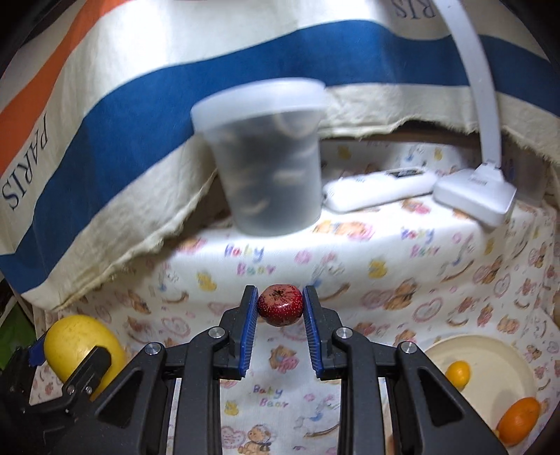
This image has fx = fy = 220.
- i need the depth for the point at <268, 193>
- around 148 millimeters
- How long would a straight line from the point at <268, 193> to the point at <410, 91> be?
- around 210 millimeters
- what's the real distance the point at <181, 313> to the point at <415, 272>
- around 215 millimeters
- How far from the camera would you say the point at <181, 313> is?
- around 185 millimeters
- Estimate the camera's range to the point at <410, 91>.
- around 172 millimeters
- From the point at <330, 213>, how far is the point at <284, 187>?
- around 53 millimeters
